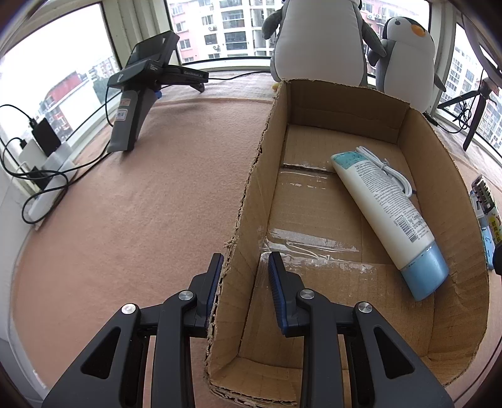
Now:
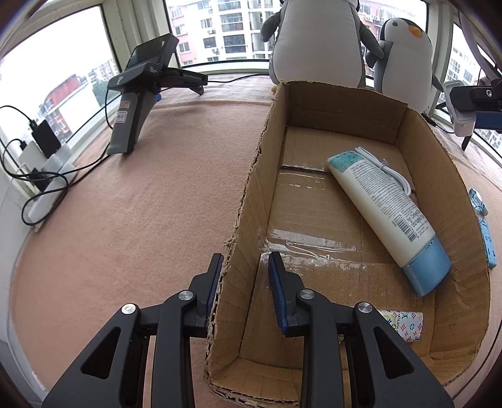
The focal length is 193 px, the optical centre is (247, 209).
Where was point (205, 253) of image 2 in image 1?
[205, 252]
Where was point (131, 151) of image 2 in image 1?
[131, 148]
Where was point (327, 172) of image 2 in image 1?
[328, 171]
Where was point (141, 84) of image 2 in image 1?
[142, 82]
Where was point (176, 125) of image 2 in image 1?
[177, 122]
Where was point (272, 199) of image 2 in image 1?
[273, 198]
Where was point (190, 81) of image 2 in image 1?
[191, 79]
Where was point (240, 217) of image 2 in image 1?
[240, 218]
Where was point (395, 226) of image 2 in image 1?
[397, 225]
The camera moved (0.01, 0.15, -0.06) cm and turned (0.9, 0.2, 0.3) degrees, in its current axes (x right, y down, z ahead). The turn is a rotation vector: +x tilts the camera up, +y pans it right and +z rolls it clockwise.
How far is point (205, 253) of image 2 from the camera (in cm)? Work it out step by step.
In image 1: (205, 252)
Lens distortion: small
Corrected for the turn = (205, 252) rotated by (-0.9, -0.2, -0.3) degrees = (204, 255)
Disparity in y = 255 - 253 = 2 px, too small to triangulate
Depth by eye: about 14.3 cm
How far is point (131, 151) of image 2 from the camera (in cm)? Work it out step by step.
In image 1: (131, 148)
Lens distortion: too large to triangulate
Depth by eye: about 23.3 cm
